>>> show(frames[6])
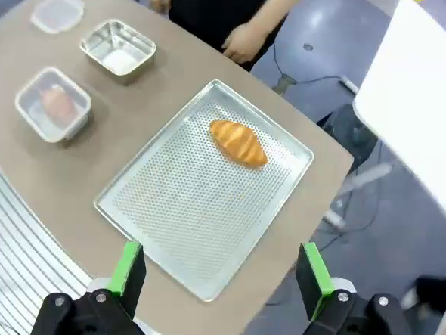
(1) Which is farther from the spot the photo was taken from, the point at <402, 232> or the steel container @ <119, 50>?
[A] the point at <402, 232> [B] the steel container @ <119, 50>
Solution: A
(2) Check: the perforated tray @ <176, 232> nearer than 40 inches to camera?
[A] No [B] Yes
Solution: B
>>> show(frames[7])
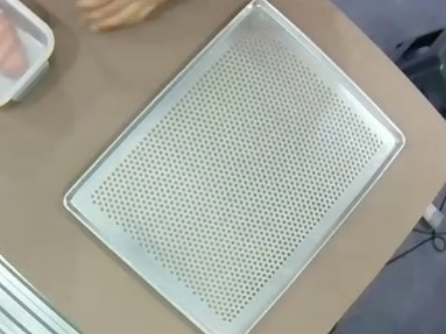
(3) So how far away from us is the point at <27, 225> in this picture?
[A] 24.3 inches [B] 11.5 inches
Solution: A
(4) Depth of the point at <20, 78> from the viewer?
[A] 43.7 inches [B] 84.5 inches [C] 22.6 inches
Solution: C
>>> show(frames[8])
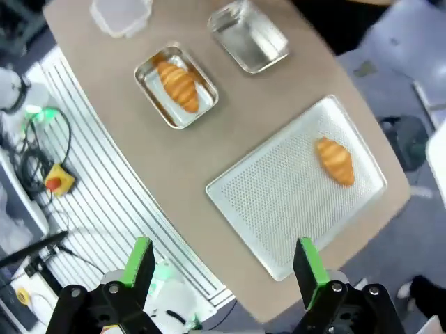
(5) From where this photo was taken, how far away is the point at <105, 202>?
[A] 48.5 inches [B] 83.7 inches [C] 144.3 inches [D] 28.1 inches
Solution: D
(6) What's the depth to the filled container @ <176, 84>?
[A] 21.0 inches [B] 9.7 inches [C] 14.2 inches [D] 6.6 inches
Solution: A
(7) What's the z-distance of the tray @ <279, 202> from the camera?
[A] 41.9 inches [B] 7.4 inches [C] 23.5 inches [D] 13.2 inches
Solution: C
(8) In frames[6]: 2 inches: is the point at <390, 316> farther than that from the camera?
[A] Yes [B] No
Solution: A
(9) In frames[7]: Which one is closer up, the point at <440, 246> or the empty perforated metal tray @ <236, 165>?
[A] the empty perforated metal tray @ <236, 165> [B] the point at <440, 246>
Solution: A
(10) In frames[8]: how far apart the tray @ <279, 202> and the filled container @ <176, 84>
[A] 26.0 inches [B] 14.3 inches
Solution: B
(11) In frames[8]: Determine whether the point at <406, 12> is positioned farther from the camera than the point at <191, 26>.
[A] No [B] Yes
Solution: B
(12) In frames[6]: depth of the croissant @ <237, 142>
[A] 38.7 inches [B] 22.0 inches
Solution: B
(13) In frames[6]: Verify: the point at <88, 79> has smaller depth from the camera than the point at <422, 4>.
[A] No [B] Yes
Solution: B
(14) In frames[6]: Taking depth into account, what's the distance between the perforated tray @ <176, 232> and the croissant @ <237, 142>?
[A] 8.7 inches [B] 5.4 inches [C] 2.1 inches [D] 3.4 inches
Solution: A
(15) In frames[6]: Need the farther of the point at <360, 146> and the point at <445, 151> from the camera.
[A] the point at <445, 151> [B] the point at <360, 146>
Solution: B
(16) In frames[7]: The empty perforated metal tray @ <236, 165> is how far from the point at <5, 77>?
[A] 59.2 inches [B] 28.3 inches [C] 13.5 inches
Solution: C
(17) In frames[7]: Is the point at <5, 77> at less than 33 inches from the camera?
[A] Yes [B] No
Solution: A
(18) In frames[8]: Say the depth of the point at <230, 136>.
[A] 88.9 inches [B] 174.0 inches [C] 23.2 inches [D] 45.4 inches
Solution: C
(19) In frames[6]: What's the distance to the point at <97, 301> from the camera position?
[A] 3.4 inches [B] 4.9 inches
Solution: A
